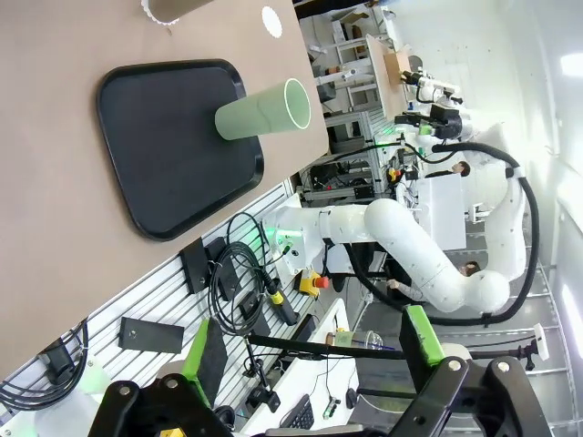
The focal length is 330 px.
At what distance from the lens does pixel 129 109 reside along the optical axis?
0.418 m

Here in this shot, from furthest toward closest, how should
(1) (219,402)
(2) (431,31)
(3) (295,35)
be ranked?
(2) (431,31), (3) (295,35), (1) (219,402)

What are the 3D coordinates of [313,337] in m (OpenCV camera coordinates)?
(0.082, 0.389, 1.055)

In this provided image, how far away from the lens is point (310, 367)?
3.374 ft

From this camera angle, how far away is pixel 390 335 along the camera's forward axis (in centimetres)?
363.5

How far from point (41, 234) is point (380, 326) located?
398.9cm

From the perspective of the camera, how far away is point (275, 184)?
753 mm

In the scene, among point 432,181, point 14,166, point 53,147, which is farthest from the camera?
point 432,181

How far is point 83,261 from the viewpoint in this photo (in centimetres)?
35.4

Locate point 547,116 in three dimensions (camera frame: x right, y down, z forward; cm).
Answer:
(354.5, -144.0, 338.4)

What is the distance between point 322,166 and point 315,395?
220.3 centimetres

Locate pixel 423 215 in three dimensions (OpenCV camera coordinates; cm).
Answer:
(99.7, -4.1, 232.5)

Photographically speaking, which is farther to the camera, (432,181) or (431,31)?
(431,31)

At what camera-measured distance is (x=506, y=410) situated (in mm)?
72

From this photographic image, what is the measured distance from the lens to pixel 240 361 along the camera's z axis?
81.5cm

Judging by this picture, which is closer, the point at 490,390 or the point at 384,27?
the point at 490,390

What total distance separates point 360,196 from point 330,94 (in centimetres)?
87.6

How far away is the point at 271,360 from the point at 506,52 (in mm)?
5337

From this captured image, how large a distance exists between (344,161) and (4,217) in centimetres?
267.0

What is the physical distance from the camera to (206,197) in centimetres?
55.4

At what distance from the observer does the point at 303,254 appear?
100.3 cm

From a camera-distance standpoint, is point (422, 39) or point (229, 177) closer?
point (229, 177)

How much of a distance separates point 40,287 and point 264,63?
2.214ft
